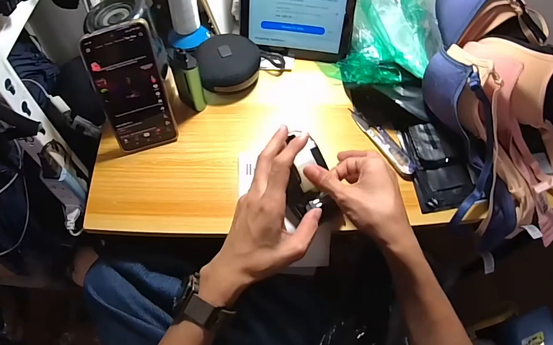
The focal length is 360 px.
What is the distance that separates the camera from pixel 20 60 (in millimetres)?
519

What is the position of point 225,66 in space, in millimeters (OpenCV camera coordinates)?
(-66, -137, 452)

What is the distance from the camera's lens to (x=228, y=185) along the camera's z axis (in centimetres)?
42.0

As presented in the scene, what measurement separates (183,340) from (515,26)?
59.2cm

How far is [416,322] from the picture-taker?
29.3cm

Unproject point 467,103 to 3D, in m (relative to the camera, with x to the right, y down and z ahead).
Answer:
(0.222, -0.078, 0.374)

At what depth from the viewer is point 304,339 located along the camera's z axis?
472 mm

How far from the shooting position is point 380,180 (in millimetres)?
324

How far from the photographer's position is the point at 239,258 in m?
0.308

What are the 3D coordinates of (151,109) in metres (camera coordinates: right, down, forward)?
(-0.147, -0.072, 0.402)

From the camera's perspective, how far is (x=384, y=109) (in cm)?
46.5

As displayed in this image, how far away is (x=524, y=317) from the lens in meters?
0.583

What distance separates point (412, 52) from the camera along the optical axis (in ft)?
1.533
